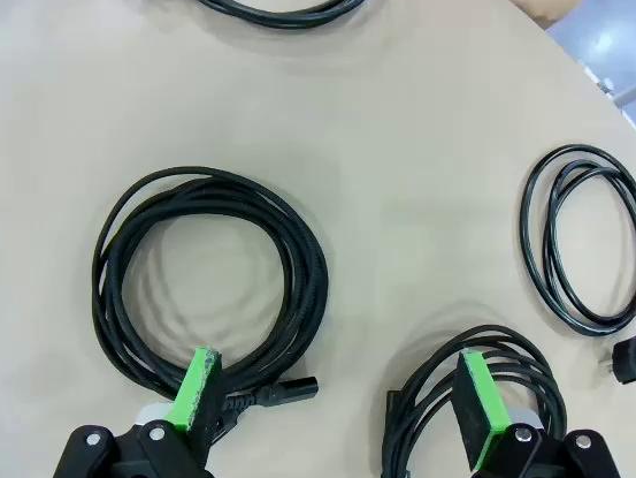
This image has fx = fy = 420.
Question: If I drew a straight line from the spot at (634, 371) to the spot at (208, 327), how long would it be (inches)? Digits only.
Answer: 12.3

Question: How much distance separates the camera from the thin coil at pixel (631, 356) (inches)? Digits only. If it isn't there, say "skip".
Answer: 9.8

Question: Depth reading at the thick coil at pixel (202, 188) (inches)? Digits only. If it isn't there, say "skip".
Answer: 9.4

Question: Depth estimate for the plug-ended coil at pixel (284, 15), please. Answer in inches. Digits only. If it isn't there, say "skip".
Answer: 10.3

